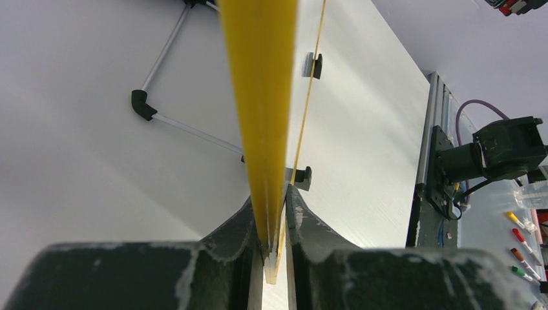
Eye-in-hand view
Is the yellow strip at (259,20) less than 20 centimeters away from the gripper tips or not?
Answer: yes
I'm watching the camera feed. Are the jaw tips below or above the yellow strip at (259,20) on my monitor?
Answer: below
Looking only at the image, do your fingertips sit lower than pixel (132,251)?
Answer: no
